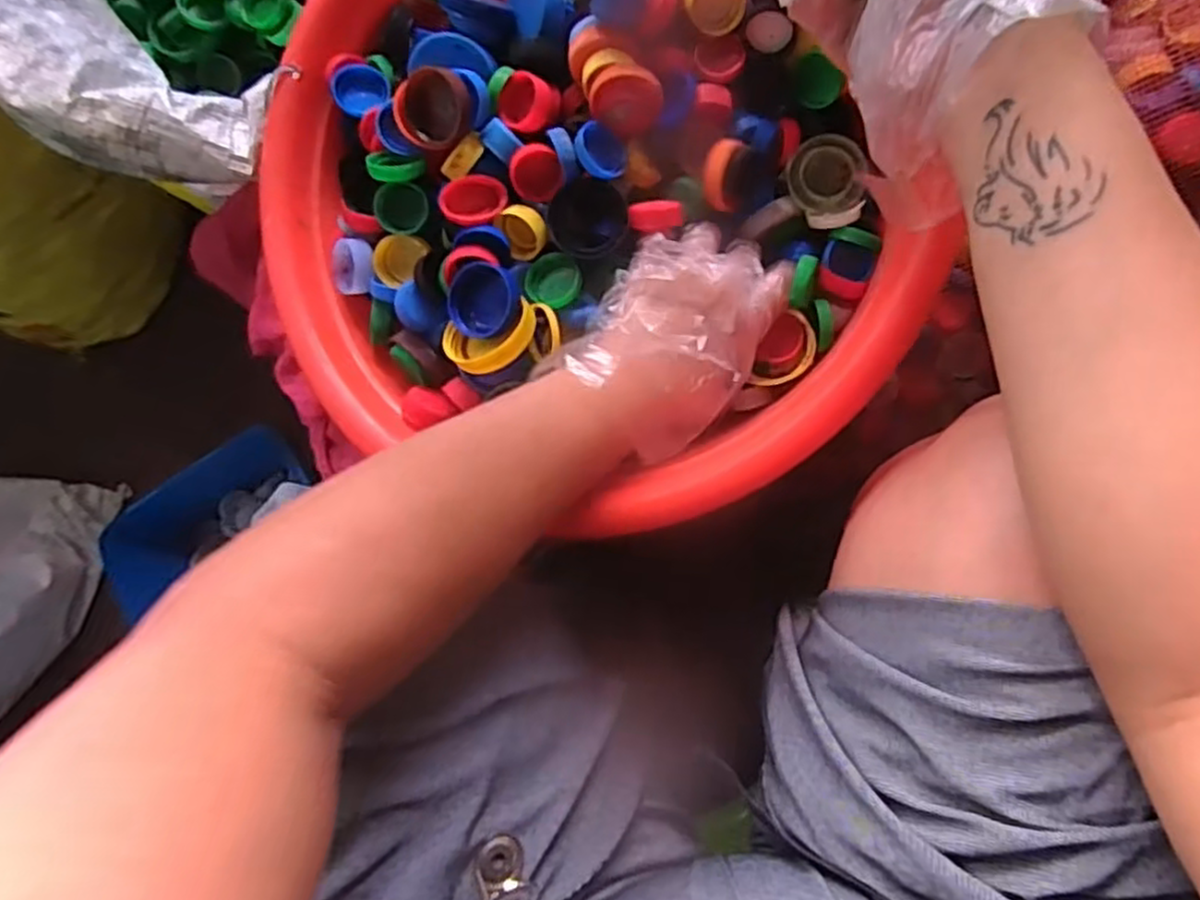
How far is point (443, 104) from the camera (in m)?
0.389
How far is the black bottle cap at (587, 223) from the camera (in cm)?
41.0
